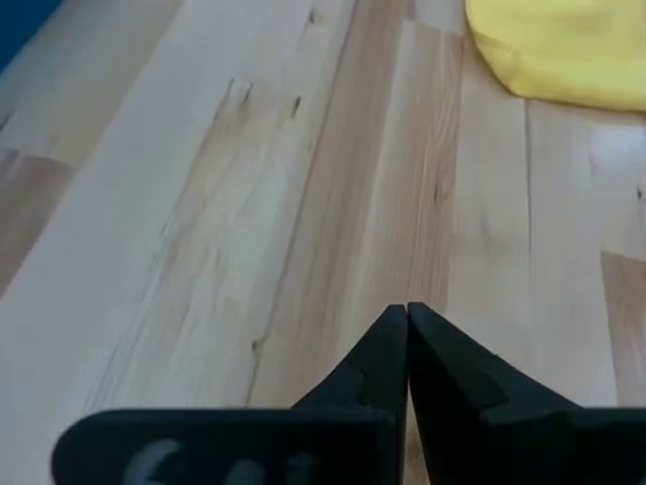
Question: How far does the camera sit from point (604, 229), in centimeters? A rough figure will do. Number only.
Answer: 23

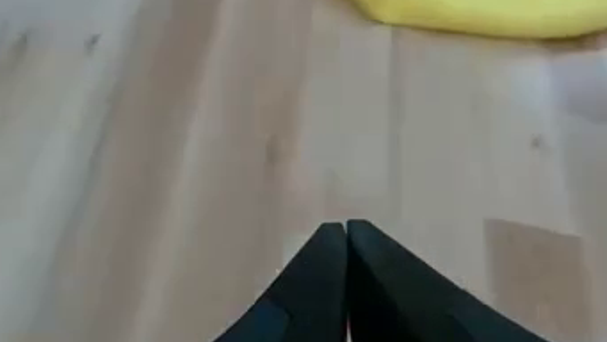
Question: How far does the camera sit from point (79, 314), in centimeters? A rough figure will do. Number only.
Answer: 19

